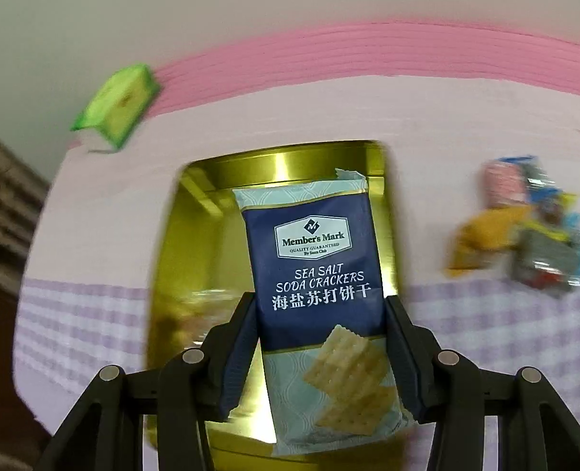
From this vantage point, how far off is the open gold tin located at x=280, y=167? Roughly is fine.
about 25 cm
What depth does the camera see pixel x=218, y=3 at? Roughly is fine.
about 34 cm
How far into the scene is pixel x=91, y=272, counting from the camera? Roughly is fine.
about 31 cm
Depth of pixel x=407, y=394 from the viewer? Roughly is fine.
about 7 cm
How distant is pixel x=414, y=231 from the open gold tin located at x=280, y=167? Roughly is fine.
about 13 cm
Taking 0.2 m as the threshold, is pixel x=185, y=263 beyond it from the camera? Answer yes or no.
yes
